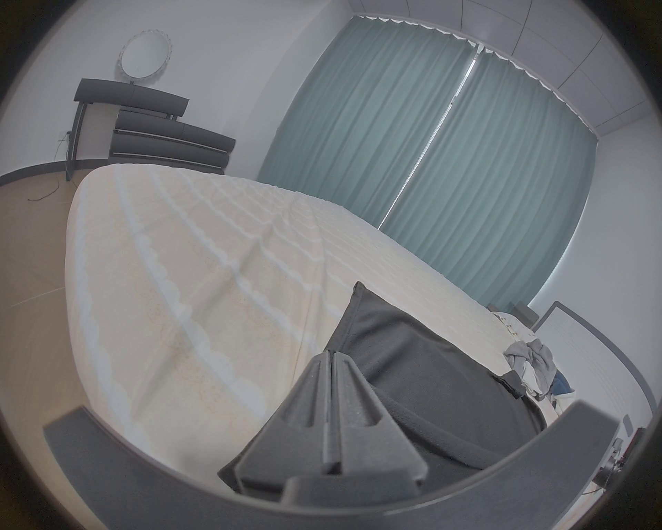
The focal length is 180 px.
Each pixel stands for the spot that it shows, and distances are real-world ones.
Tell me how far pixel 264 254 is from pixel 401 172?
1605 mm

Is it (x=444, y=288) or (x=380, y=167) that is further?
(x=380, y=167)

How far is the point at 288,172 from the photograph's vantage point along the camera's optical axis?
191.1cm

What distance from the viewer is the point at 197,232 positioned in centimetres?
20.7

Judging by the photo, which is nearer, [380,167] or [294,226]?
[294,226]

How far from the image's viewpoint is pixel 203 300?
138 millimetres

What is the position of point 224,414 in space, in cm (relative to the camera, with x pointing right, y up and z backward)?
(-6.6, -9.3, -8.0)

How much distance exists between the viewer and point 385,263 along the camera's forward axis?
0.56 metres

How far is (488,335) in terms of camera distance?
0.52 metres

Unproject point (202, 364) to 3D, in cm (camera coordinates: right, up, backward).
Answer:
(-8.9, -6.9, -9.8)

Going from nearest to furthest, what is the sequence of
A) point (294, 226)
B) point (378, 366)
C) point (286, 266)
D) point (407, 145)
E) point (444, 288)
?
point (378, 366)
point (286, 266)
point (294, 226)
point (444, 288)
point (407, 145)

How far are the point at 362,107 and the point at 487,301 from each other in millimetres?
2242

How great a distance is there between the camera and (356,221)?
3.603 feet

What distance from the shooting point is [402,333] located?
9.62 inches

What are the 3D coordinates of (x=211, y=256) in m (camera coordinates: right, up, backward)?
(-0.141, 0.011, -0.187)

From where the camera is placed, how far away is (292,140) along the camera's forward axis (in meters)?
1.79

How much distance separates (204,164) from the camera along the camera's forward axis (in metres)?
1.40

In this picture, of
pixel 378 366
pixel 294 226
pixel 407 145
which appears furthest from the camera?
pixel 407 145

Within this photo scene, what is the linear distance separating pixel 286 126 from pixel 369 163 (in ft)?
3.79

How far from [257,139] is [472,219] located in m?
2.35

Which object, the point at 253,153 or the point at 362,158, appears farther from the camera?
the point at 253,153

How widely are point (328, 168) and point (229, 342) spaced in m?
1.90

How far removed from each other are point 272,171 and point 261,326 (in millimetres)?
2309
